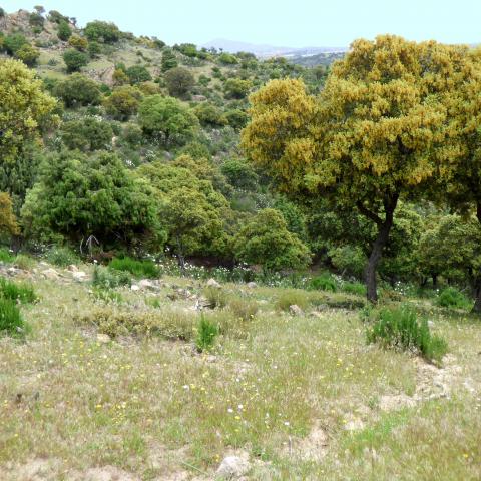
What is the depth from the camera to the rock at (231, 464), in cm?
478.1
